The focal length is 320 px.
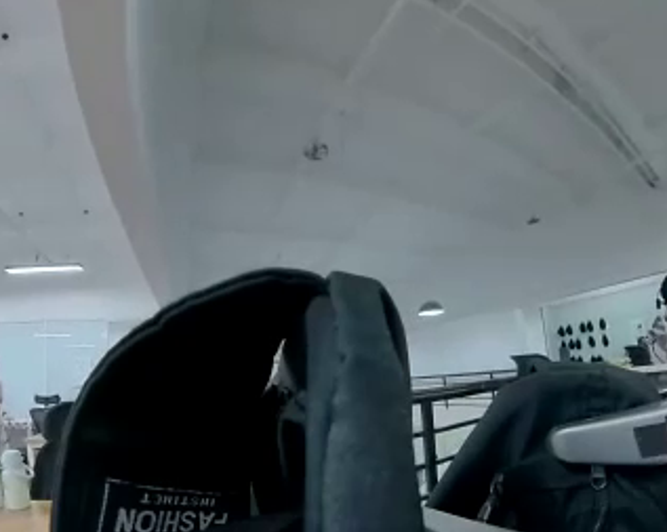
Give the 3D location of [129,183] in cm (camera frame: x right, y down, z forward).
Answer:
(-110.5, -48.9, 164.1)

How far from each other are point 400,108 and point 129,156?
8.986ft

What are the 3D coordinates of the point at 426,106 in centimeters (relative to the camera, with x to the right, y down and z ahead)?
(93.5, -173.0, 326.8)

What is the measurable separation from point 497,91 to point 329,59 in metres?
1.69

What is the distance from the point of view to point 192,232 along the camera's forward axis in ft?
16.82

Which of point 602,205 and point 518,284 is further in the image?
point 518,284

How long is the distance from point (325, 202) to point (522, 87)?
2.96 m

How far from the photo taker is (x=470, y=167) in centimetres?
417.2

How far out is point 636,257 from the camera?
460.0cm

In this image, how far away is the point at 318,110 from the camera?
3310 mm

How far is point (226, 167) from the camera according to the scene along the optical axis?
12.982 feet

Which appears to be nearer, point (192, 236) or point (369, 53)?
point (369, 53)

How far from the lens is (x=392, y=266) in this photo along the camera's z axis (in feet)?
22.09

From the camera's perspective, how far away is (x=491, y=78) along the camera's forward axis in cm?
284.0

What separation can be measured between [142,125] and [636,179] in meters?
6.09

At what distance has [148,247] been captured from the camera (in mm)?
2391

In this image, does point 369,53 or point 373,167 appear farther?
point 373,167

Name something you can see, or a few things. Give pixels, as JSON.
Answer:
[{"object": "padded black strap", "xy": [365, 419]}, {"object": "white label", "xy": [165, 509]}]
